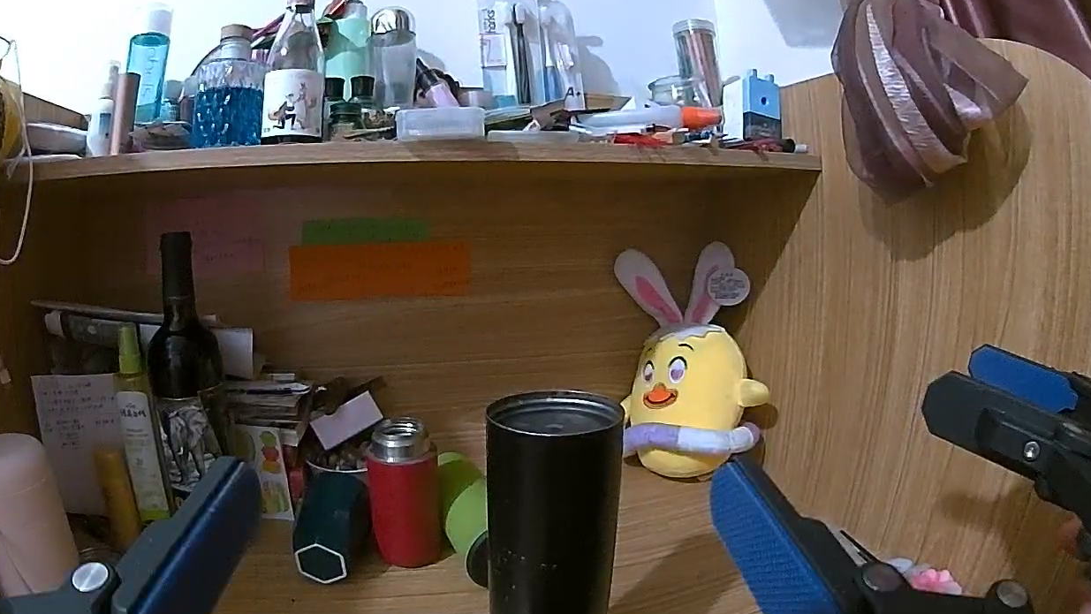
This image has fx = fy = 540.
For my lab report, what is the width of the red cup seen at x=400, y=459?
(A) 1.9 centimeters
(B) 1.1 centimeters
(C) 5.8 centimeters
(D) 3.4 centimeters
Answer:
(C)
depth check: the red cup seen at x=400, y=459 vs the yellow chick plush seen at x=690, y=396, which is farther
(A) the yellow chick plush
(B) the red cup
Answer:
(A)
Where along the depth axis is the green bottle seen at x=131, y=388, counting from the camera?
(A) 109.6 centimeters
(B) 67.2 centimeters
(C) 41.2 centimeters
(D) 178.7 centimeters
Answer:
(C)
